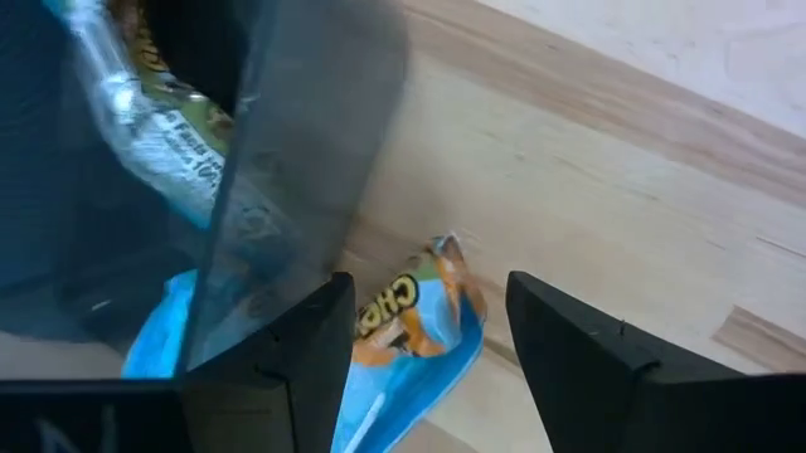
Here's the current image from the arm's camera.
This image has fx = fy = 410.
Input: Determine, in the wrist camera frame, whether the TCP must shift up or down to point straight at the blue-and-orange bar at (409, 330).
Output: To aim directly at the blue-and-orange bar at (409, 330), the end effector must shift, in its own camera frame, down.
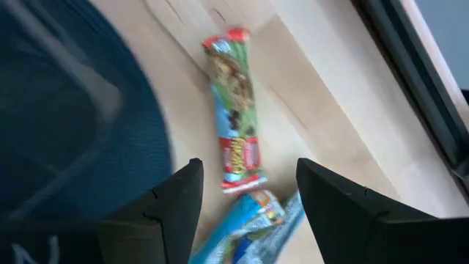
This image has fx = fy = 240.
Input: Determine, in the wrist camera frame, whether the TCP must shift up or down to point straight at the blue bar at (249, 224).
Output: To aim directly at the blue bar at (249, 224), the end effector must shift, in its own camera frame, down.
